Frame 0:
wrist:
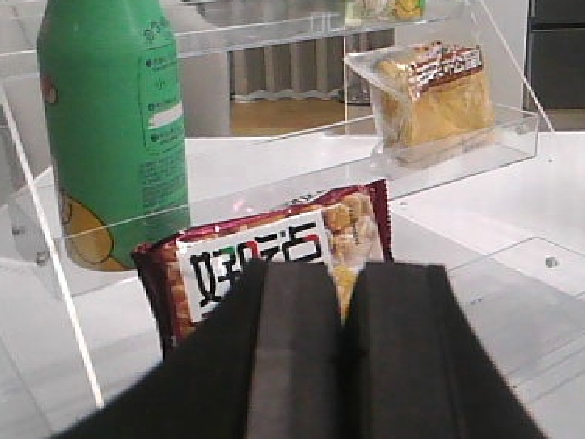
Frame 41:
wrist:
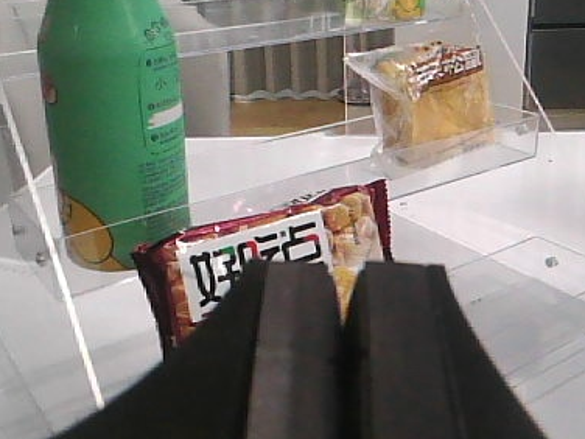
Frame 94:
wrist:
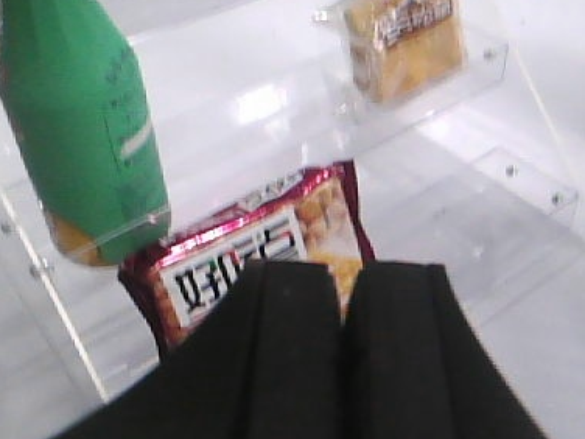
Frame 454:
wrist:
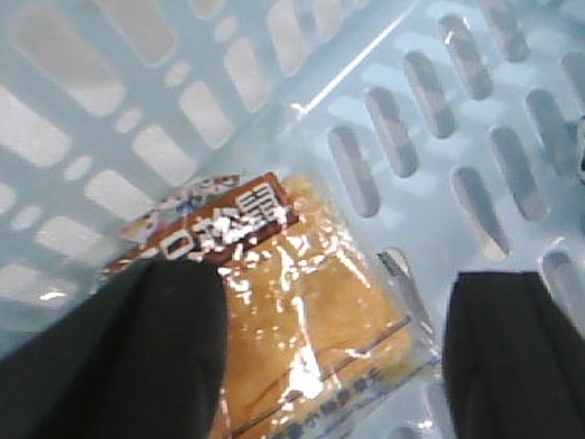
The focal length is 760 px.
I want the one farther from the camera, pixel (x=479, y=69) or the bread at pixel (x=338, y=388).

pixel (x=479, y=69)

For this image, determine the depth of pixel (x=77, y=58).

approx. 18.2 centimeters

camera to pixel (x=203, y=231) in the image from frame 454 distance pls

approx. 24.0 centimeters

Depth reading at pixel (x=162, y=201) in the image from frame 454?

approx. 26.5 centimeters

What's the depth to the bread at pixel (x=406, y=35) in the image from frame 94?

approx. 47.8 centimeters

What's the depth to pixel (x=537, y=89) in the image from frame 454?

approx. 29.8 centimeters

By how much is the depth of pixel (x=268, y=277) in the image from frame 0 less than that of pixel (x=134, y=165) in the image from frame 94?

28.3 centimeters

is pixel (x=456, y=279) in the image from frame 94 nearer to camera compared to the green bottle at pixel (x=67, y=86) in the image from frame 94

no

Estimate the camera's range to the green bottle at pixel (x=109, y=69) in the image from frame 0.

approx. 35.4 centimeters

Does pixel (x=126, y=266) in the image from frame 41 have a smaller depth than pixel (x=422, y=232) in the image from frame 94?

yes

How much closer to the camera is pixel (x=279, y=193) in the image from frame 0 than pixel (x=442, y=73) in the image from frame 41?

6.8 centimeters

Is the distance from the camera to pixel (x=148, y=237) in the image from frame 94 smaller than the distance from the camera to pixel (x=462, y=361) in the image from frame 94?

no

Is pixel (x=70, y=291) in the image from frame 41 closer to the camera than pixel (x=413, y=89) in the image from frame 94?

yes

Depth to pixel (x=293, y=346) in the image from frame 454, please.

approx. 24.6 centimeters

